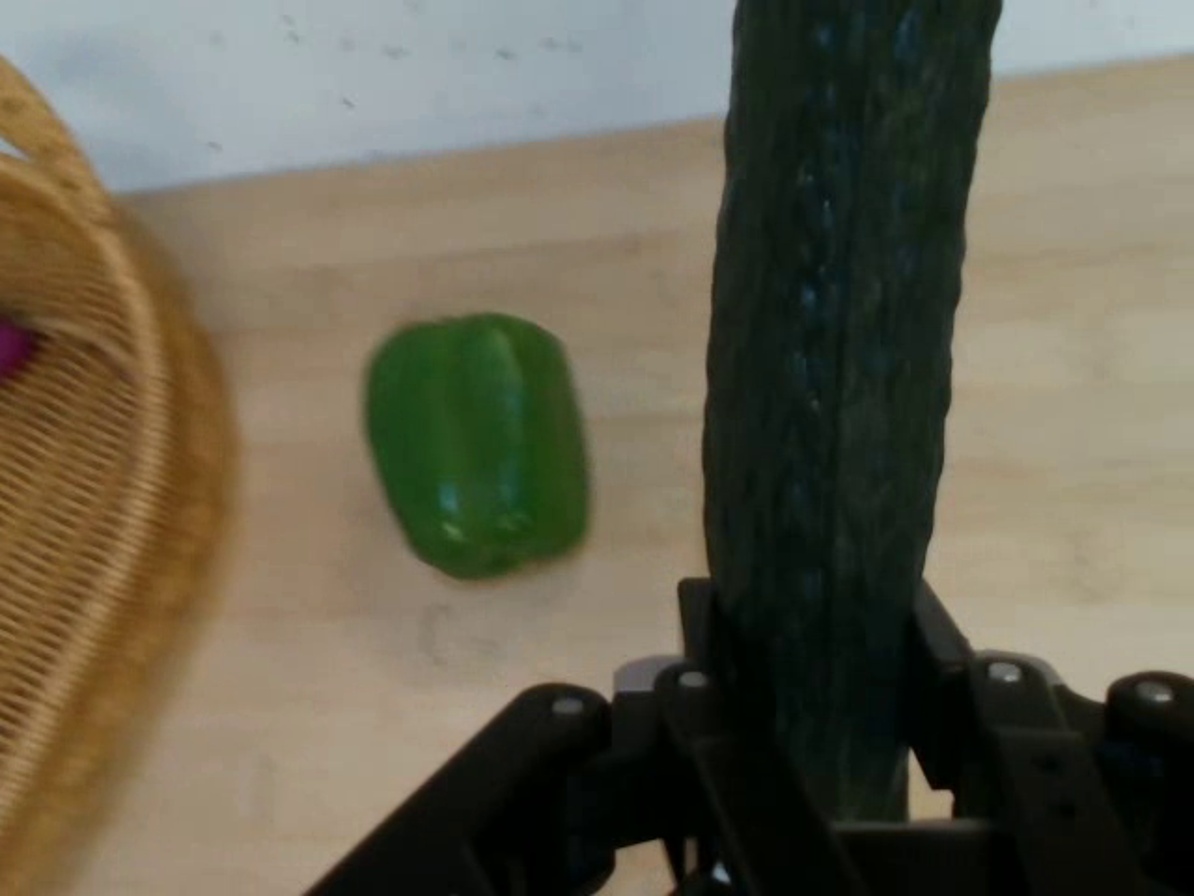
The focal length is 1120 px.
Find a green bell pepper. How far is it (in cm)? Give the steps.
Location: (478, 445)
Endpoints: (448, 317), (508, 571)
Span in pixels = √((508 − 448)² + (571 − 317)²) = 261 px
Physical span ≈ 8.8 cm
Depth = focal length × physical span ÷ span in pixels = 1120 × 8.8 ÷ 261 = 37.8 cm
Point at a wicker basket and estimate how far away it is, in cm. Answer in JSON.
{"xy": [84, 542], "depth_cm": 43.9}
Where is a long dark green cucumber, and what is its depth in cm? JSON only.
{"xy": [842, 338], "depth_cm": 14.0}
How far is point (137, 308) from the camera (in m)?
0.381
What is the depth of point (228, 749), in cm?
41.9
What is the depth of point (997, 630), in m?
0.368
